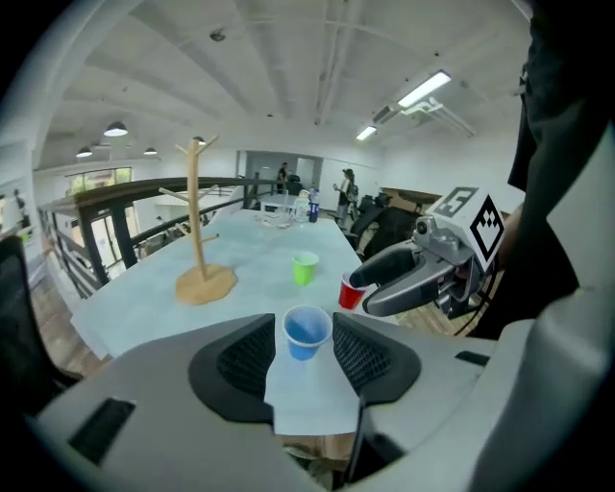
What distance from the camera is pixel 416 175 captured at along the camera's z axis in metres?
3.36

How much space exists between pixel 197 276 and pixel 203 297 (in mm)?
85

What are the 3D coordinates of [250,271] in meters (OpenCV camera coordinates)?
(-0.170, 0.093, 0.426)

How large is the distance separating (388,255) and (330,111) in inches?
223.08

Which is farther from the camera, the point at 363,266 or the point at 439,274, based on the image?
the point at 363,266

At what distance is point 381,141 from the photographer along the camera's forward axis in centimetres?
466.5

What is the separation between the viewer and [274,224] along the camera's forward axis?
0.87 metres

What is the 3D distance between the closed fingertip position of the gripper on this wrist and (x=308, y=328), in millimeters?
151

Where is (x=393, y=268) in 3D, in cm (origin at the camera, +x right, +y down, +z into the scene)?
(13.0, 4.1, 19.4)

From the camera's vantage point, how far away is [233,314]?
0.27 meters

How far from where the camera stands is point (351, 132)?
4.69m

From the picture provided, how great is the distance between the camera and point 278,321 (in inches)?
11.07

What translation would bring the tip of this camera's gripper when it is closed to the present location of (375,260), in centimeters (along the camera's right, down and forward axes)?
(9.6, -2.4, 9.4)

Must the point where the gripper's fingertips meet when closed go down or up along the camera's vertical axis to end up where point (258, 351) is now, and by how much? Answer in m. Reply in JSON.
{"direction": "down", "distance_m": 0.025}

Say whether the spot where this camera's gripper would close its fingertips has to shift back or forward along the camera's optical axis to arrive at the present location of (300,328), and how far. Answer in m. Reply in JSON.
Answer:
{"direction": "forward", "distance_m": 0.117}

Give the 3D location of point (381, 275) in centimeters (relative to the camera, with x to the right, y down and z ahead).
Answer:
(11.4, 5.1, 20.0)

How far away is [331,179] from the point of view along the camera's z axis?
5389 mm

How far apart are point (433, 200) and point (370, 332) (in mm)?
1456

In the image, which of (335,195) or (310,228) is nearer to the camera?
(310,228)

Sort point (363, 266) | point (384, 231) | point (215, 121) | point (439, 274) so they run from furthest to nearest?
1. point (215, 121)
2. point (384, 231)
3. point (363, 266)
4. point (439, 274)

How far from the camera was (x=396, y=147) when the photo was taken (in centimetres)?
417.7

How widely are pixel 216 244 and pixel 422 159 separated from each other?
16.181 feet

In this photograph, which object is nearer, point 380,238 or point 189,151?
point 189,151

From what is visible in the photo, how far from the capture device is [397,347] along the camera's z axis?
5.1 cm

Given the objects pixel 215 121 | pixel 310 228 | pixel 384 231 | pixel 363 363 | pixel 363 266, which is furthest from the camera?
pixel 215 121

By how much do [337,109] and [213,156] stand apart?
16.600 feet

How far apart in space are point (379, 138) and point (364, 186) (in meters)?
1.96
